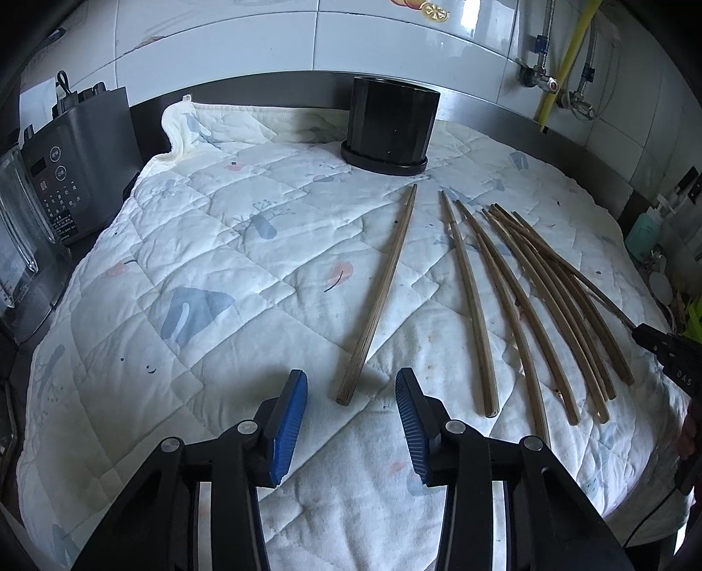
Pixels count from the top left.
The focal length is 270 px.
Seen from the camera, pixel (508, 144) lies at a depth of 38.1 cm.
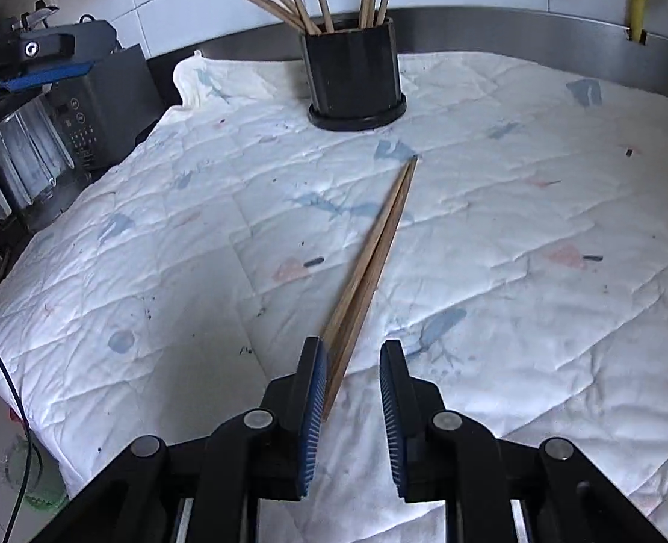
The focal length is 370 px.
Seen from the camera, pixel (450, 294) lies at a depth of 19.7 cm.
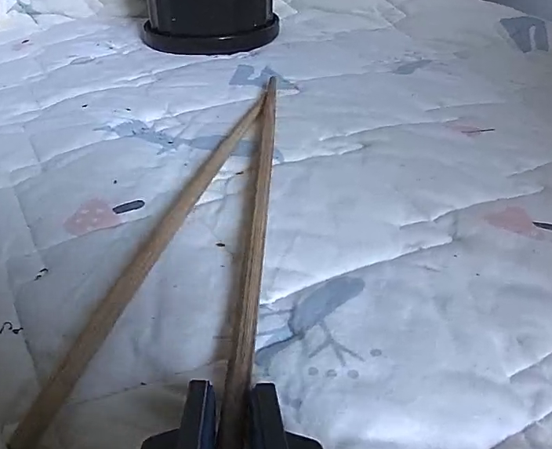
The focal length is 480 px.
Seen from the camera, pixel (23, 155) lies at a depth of 23.2 cm.
